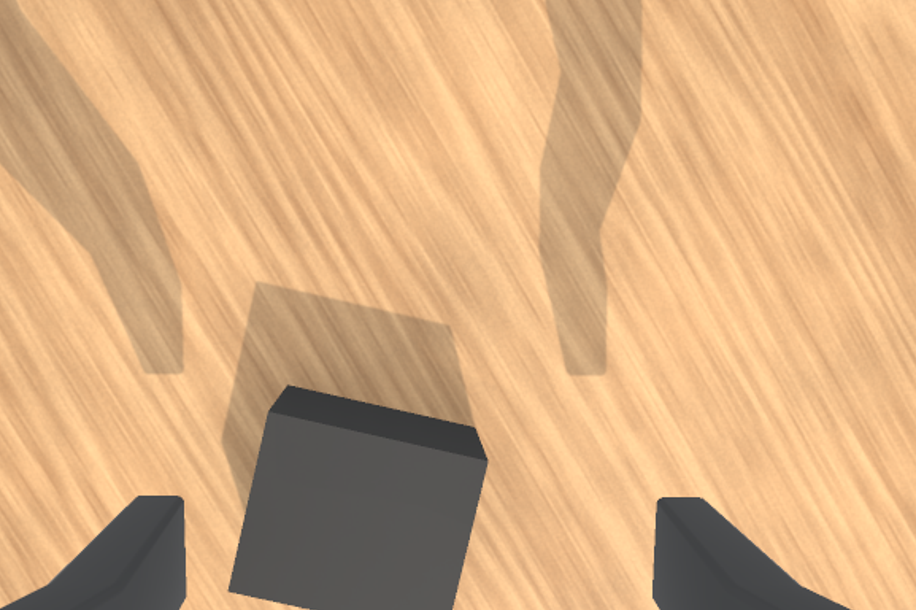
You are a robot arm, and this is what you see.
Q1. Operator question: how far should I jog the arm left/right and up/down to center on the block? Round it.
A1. 1 cm to the left, 0 cm up.

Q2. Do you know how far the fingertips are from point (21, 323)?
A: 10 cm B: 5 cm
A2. A

